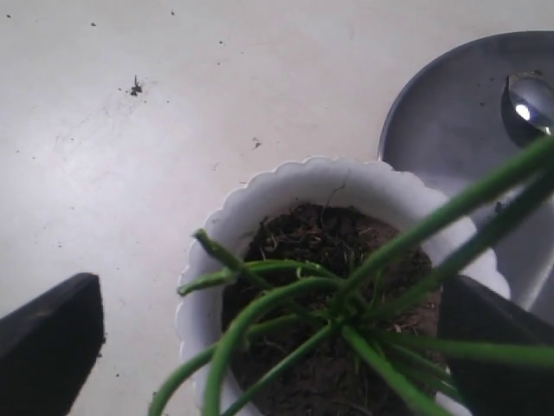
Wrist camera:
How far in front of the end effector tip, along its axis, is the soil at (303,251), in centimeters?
Estimated 6.2 cm.
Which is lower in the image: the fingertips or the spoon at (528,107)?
The fingertips are lower in the image.
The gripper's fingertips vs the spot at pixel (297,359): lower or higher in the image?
In the image, the gripper's fingertips appear higher than the spot at pixel (297,359).
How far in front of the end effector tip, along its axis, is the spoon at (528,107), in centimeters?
Estimated 18.7 cm.
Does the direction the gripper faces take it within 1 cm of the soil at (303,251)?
No
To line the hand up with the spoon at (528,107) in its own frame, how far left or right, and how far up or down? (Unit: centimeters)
Move the gripper 17.2 cm to the right and 2.4 cm up.
